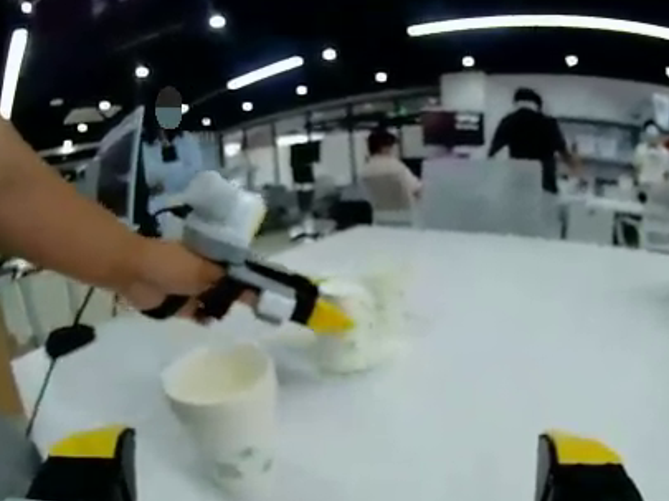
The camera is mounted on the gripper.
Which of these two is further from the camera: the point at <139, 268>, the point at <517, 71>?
The point at <517, 71>

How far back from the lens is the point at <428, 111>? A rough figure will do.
Around 2.9 meters

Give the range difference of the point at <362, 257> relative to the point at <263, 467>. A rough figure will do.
Around 0.7 meters

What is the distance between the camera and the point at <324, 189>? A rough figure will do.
Around 5.4 meters

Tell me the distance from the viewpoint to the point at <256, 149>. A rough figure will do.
Around 5.5 meters

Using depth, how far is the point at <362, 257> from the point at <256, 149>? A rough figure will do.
Around 5.1 meters

